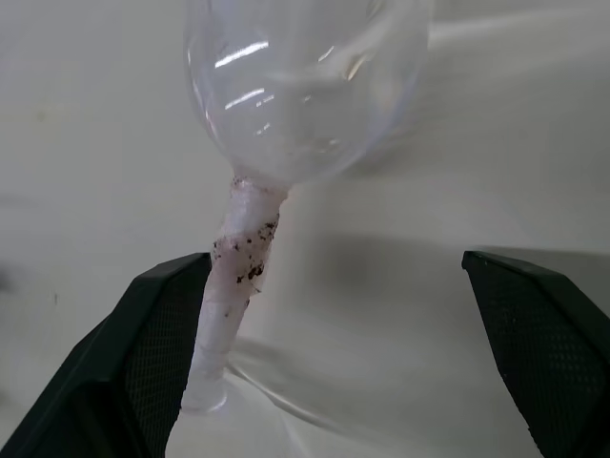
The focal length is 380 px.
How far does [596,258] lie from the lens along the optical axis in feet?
0.331

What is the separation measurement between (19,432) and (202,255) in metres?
0.051

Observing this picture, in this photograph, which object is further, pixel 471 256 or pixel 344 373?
pixel 344 373

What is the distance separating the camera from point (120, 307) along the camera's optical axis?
0.222 feet

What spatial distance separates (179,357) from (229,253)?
3.4 centimetres

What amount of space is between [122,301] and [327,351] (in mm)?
88

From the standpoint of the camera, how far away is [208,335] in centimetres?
11.1

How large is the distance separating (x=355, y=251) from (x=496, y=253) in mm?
43

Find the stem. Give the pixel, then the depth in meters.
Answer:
(232, 287), 0.107 meters

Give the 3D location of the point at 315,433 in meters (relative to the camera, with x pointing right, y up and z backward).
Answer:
(0.006, -0.077, -0.142)

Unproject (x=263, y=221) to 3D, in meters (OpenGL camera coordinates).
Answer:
(-0.011, 0.002, -0.114)

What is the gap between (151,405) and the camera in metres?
0.065

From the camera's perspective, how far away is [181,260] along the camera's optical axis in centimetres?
9.4

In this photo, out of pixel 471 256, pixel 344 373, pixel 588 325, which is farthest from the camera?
pixel 344 373

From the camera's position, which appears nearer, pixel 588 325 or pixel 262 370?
pixel 588 325

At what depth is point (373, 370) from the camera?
5.09 inches

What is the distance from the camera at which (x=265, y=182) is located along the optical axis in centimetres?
11.5

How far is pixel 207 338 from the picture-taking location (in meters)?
0.112
